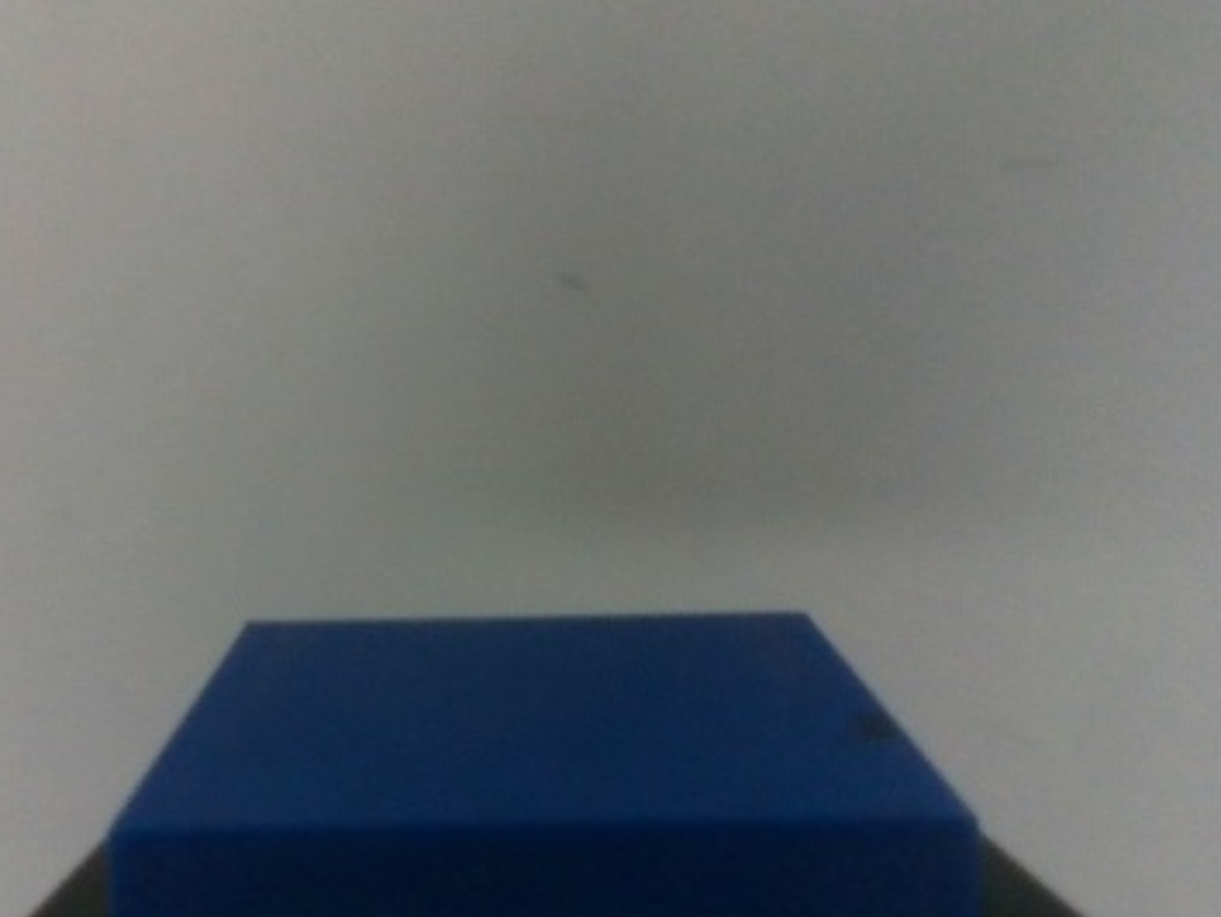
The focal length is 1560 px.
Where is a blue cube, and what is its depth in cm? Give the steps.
Location: (543, 860)
Edge pixels: (112, 891), (974, 891)
Span in pixels = 974 - 112 = 862 px
Physical span ~ 5.5 cm
Depth = focal length * physical span / span in pixels = 1560 * 5.5 / 862 = 10.0 cm
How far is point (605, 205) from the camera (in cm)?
19.2
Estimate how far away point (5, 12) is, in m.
0.184
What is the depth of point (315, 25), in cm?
18.6
